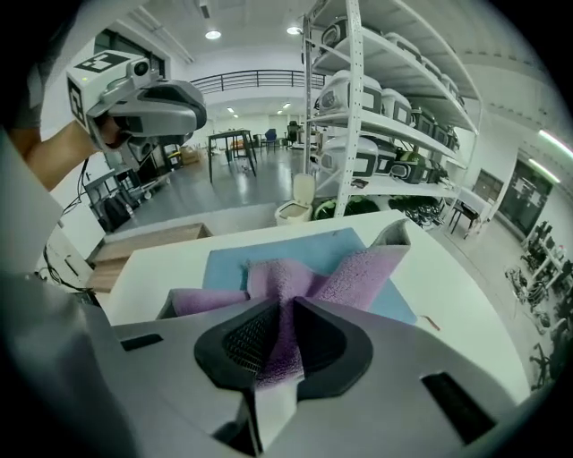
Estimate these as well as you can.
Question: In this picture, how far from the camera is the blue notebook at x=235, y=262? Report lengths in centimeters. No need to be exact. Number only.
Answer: 16

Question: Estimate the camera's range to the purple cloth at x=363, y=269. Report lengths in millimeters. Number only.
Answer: 114

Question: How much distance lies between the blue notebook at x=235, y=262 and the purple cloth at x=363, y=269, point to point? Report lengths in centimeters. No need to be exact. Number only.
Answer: 14

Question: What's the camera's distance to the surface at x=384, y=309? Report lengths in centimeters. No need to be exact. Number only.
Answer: 11

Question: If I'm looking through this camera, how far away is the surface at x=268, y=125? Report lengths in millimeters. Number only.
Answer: 4718

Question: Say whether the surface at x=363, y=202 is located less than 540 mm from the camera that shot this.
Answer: No

